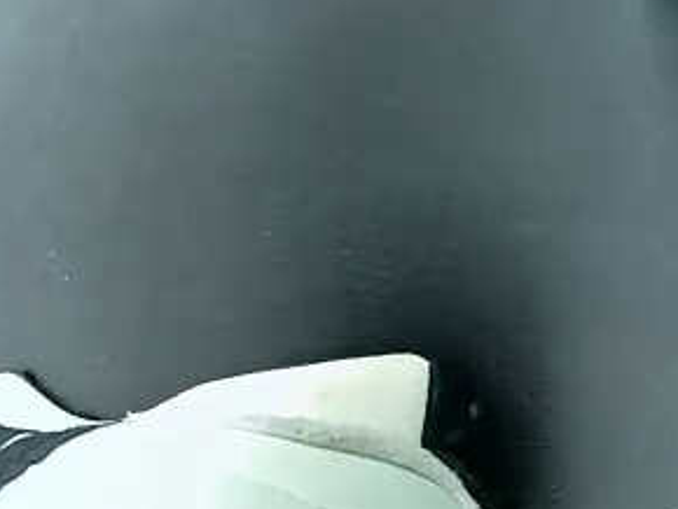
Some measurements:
Of pixel (160, 463) and pixel (464, 10), which one is farther from the camera?

pixel (464, 10)

I'd like to know the distance between pixel (174, 279) and pixel (104, 316).

3.1 cm

Looking at this photo, what's the depth of pixel (167, 288)?

14.8 cm

What depth does the camera see pixel (104, 316) at?

15.2 cm

Determine the distance from pixel (99, 365) to pixel (464, 10).

15.9 cm

How far off is pixel (358, 43) from whoever took this picture?

14.5 cm

